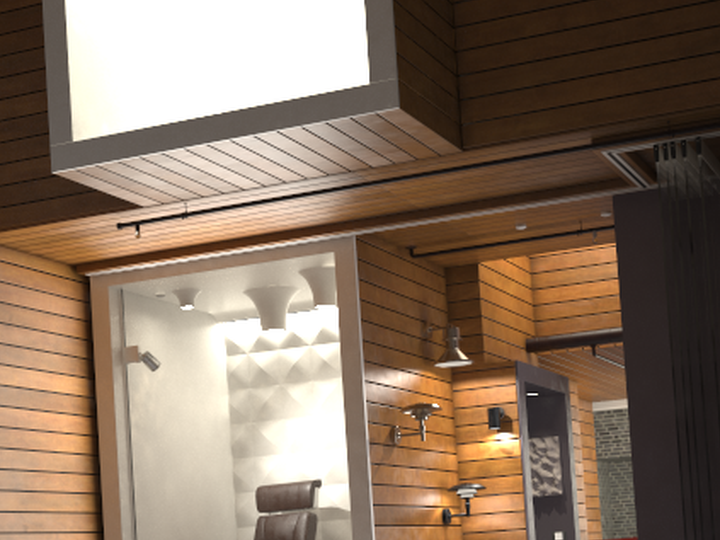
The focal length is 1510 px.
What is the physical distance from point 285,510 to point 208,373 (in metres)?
1.28

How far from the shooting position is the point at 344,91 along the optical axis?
7.61 m

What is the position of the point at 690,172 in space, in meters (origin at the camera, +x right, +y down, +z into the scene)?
(1.76, -0.51, 8.12)

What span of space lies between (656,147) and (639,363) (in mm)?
1605

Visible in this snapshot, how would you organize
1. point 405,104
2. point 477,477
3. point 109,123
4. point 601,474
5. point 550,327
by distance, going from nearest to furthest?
point 405,104 → point 109,123 → point 477,477 → point 550,327 → point 601,474

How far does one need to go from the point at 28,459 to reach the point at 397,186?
301 centimetres

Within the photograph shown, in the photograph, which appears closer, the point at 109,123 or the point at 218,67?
the point at 109,123

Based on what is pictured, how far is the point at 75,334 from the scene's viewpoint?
10458 mm

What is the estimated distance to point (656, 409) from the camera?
9083 millimetres

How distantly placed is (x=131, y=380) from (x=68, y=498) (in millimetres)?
1029

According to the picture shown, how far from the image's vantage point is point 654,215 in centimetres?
928

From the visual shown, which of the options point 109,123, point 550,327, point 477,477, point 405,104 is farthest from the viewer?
point 550,327

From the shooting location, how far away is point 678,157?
321 inches

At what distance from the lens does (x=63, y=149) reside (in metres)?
8.23

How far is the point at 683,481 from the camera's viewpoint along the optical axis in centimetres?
780

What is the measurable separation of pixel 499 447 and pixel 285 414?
5.79 feet

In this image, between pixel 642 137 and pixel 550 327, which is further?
pixel 550 327

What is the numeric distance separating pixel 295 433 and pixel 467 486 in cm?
167

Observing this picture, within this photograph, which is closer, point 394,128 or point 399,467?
point 394,128

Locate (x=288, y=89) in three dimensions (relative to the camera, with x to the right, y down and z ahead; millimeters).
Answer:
(-445, -1112, 9707)

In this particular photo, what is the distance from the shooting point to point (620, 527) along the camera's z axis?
19376 millimetres

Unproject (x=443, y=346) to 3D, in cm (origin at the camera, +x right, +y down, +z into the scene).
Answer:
(62, 57, 1123)

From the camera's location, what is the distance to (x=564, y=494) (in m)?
12.1
